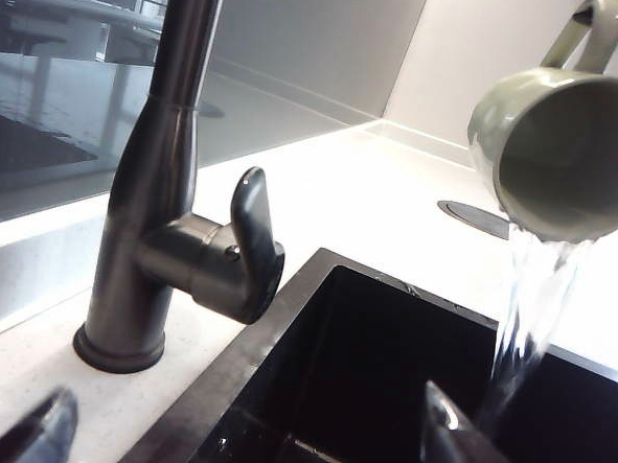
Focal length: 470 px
For alignment with the faucet seen at (159,248), what lateral step should the arm take?
(A) 57 mm right
(B) 57 mm left
(B)
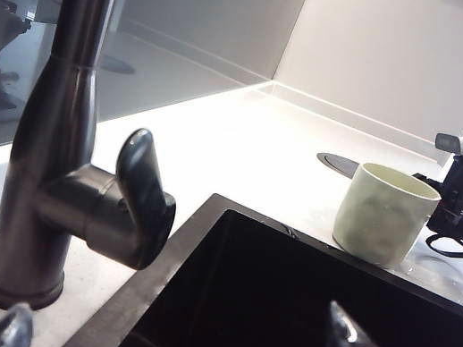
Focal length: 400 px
For alignment with the mug, what lateral step should the arm take?
(A) 186 mm right
(B) 186 mm left
(A)
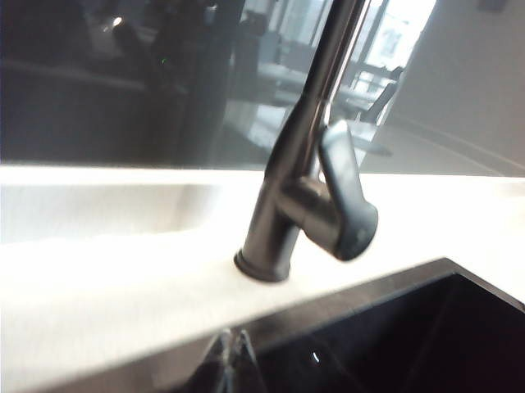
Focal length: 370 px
For alignment with the faucet, what lateral step should the arm take?
(A) 48 mm right
(B) 48 mm left
(A)
